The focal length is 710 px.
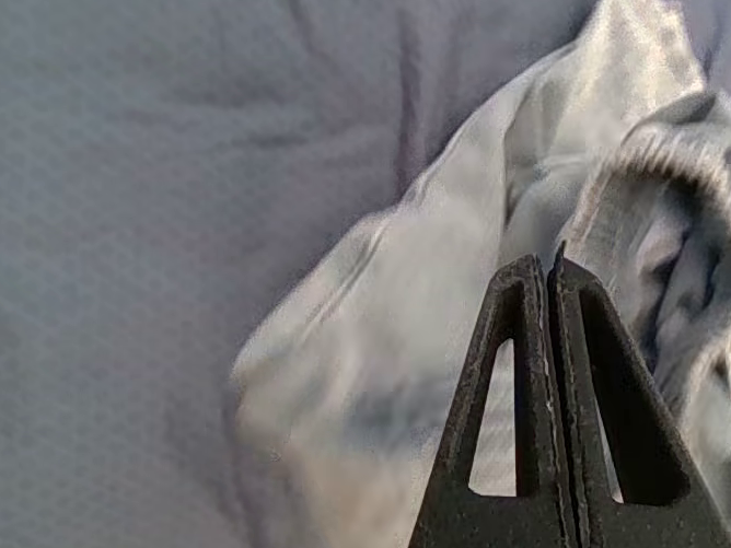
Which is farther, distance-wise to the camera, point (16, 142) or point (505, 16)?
point (505, 16)

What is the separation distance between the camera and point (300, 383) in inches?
12.77

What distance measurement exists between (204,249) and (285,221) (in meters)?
0.039

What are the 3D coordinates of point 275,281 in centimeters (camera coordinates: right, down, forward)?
(-4.0, 0.4, 34.3)

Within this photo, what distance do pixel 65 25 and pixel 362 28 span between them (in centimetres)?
13.2

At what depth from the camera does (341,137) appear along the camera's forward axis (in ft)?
1.167

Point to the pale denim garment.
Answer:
(459, 340)

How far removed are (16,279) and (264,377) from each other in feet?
0.335

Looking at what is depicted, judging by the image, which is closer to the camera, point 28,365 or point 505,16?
point 28,365

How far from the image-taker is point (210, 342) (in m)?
0.330

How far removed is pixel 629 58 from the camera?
404 mm

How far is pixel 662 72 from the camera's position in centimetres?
41.6

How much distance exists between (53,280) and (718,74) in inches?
16.17

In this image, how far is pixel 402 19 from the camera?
0.374m

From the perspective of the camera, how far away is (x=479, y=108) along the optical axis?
374mm

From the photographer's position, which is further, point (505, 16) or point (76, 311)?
point (505, 16)

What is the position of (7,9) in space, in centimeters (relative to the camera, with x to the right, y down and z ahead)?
(-13.2, -9.9, 29.7)

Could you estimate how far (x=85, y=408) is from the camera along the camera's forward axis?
0.313 meters
